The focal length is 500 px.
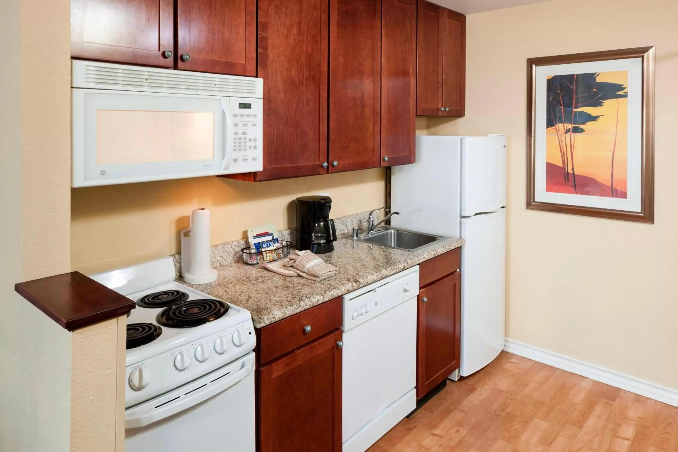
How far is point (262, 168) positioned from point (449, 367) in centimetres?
174

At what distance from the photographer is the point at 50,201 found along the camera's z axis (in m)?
1.24

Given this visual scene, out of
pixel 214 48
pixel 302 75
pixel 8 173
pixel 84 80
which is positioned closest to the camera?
pixel 8 173

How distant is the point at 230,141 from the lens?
1.98 metres

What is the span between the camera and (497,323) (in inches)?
133

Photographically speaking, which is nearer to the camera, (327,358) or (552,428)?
(327,358)

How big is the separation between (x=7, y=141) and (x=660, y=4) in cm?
315

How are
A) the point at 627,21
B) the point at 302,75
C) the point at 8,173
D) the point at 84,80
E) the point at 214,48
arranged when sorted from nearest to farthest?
the point at 8,173
the point at 84,80
the point at 214,48
the point at 302,75
the point at 627,21

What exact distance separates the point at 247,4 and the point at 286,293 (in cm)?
117

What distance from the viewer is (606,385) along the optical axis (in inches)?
124

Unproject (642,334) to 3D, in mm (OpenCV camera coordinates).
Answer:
(1823, 649, 3012)

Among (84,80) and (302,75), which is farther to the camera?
(302,75)

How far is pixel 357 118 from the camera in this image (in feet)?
8.68

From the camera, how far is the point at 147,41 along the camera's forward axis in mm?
1705

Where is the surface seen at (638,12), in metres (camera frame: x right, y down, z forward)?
(1.68, -1.20, 2.82)

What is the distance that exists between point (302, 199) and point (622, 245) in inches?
76.7

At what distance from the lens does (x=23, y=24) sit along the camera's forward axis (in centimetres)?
114

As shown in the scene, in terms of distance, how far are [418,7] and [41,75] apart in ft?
7.73

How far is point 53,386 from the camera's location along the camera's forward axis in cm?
113

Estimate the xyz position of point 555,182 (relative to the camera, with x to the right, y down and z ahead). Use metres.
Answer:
(1.40, -0.28, 3.24)

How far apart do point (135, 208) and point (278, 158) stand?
639 millimetres

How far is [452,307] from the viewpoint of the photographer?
301 centimetres

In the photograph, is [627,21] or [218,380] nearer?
[218,380]
